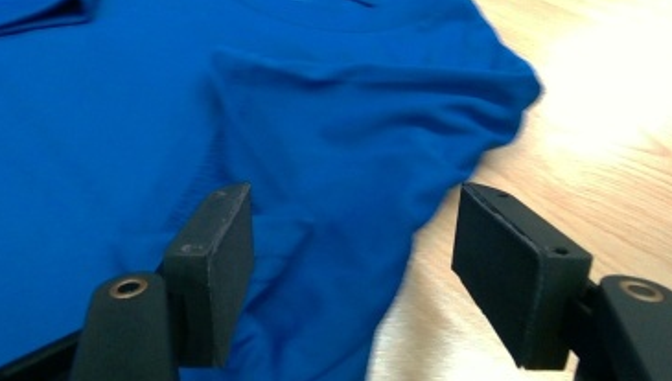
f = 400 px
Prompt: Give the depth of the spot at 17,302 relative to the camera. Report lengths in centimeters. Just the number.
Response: 11.5

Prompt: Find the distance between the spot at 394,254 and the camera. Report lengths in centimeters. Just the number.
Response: 12.8

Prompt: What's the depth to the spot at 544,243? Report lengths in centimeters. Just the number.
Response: 7.2

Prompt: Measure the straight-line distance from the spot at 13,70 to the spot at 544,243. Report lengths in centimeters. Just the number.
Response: 20.3

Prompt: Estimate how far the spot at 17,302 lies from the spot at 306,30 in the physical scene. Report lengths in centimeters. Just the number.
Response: 14.9

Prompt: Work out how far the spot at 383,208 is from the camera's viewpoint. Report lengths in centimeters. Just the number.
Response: 13.6

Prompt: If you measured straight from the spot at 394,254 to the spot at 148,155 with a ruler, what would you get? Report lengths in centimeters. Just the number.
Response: 9.5

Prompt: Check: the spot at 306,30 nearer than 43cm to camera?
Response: Yes.

